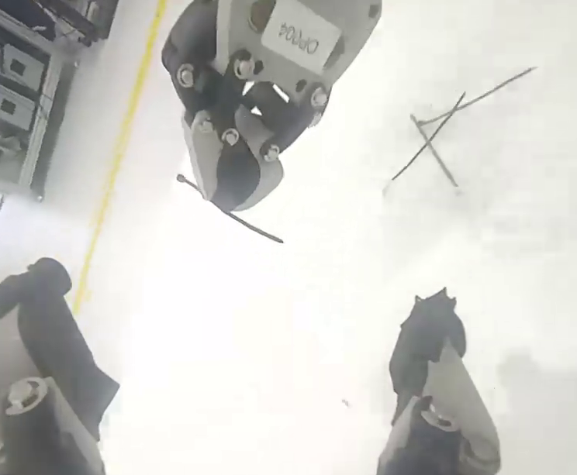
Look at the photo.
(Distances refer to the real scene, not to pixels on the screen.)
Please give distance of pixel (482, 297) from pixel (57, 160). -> About 128 inches.
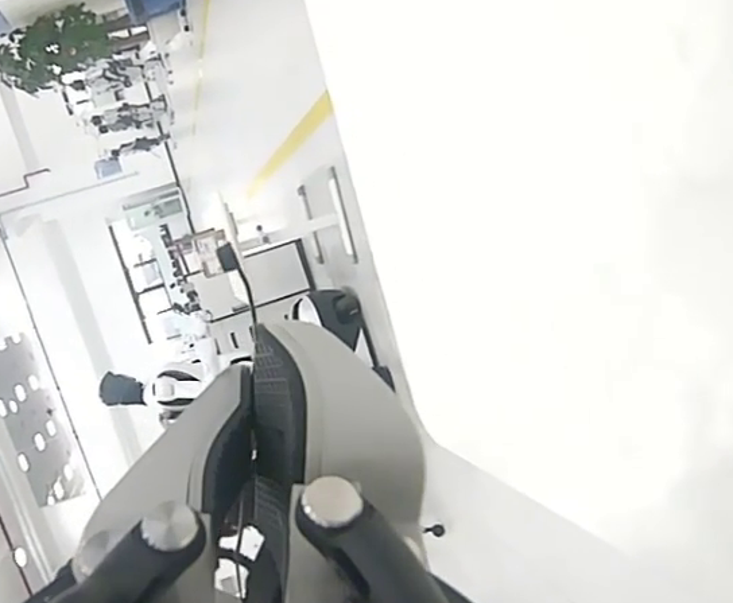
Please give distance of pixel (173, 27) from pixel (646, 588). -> About 206 inches.
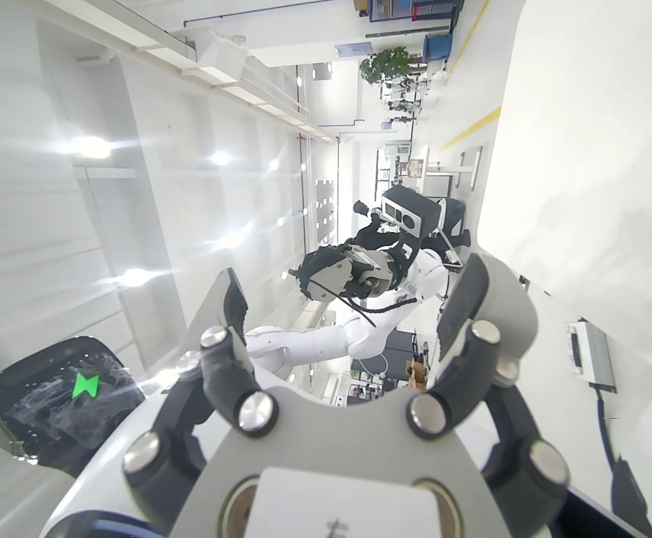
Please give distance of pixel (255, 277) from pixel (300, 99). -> About 213 inches.
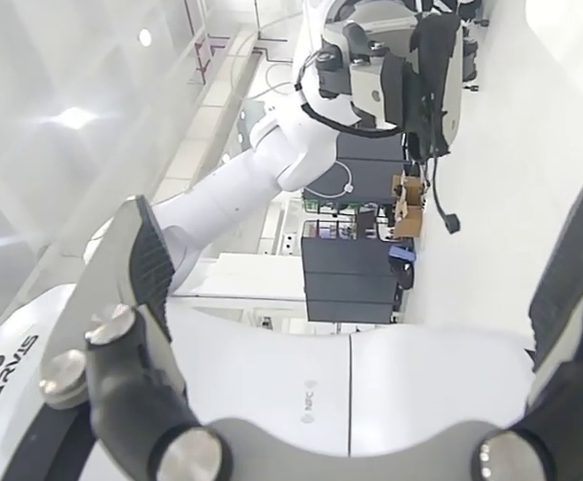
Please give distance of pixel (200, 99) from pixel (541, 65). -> About 240 inches.
